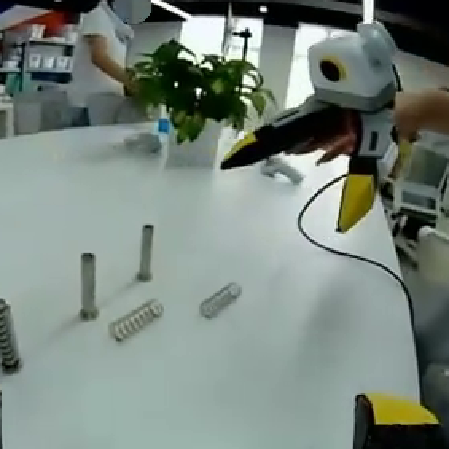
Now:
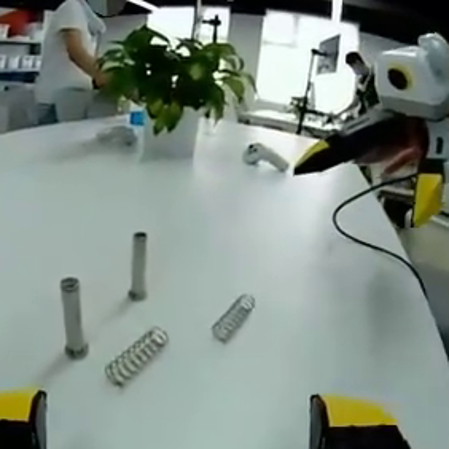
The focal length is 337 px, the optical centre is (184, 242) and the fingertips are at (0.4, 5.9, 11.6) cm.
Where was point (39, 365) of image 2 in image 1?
[56, 322]
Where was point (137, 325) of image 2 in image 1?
[140, 299]
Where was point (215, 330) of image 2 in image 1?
[202, 308]
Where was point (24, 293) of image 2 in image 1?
[49, 269]
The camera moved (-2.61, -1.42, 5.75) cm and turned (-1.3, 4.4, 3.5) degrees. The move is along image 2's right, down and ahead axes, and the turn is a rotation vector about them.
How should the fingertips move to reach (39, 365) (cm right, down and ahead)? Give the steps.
Match in image 1: (56, 322)
Lens distortion: too large to triangulate
Estimated depth ≈ 20.1 cm
Right of the camera ≈ -9.8 cm
Down from the camera ≈ 8.3 cm
From the fingertips = (right, down, depth) - fingertips = (-9.8, 8.3, 20.1) - (0.4, 5.9, 11.6) = (-10.2, 2.4, 8.5) cm
Would the fingertips close on that exact spot? no
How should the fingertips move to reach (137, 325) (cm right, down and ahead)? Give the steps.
Match in image 1: (140, 299)
Lens distortion: small
With the camera's turn undone = (140, 299) rotated by (1.3, -4.4, -3.5) degrees = (117, 295)
Parallax in y = 295 - 325 = -30 px
Pixels from centre = 295 - 242 = 53 px
Depth = (focal length · move down - pixels from centre · move ahead) / parallax = (337 · (-1.42) - 53 · 5.75) / (-30) = (-478.54 - 304.75) / (-30) = -783.29 / (-30) = 26.1 cm
Right of the camera ≈ -3.7 cm
Down from the camera ≈ 6.6 cm
From the fingertips = (right, down, depth) - fingertips = (-3.7, 6.6, 26.1) - (0.4, 5.9, 11.6) = (-4.1, 0.7, 14.5) cm
Would the fingertips close on that exact spot? no
